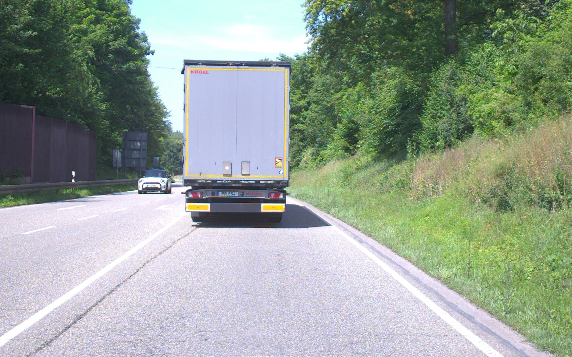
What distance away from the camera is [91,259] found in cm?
1592

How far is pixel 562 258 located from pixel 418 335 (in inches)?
190

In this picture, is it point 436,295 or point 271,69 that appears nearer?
point 436,295

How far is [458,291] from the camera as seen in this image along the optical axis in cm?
1254

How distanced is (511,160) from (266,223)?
24.8 feet

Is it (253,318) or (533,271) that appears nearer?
(253,318)

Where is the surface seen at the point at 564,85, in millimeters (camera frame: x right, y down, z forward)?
(6491, -2056, 23595)

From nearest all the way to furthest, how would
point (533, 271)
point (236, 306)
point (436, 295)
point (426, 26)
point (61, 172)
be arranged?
point (236, 306) → point (436, 295) → point (533, 271) → point (426, 26) → point (61, 172)

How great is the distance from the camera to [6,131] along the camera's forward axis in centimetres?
4801

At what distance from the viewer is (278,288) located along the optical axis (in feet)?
41.3

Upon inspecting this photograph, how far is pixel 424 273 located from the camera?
14.8 meters

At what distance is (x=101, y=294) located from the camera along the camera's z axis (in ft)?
38.7

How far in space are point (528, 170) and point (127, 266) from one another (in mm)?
8413

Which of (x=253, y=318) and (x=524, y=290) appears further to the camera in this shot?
(x=524, y=290)

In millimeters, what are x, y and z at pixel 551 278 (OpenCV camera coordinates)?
(3314, 1274, 12639)

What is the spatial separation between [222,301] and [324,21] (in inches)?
1541

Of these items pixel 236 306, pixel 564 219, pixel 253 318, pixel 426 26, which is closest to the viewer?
pixel 253 318

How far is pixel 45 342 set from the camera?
28.3 ft

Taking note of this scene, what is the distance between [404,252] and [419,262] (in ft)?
6.35

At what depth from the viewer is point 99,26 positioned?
73224 millimetres

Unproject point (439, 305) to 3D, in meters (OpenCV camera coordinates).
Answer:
(1.72, 1.44, 11.32)

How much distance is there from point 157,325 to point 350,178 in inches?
1662

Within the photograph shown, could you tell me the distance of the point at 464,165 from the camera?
26387mm
